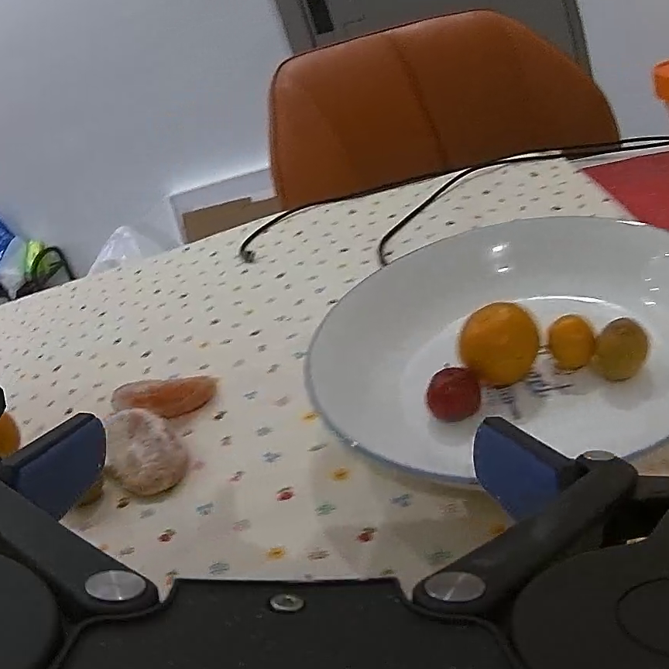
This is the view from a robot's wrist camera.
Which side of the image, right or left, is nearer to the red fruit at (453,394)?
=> Right
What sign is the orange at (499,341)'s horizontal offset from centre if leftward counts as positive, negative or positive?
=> Negative
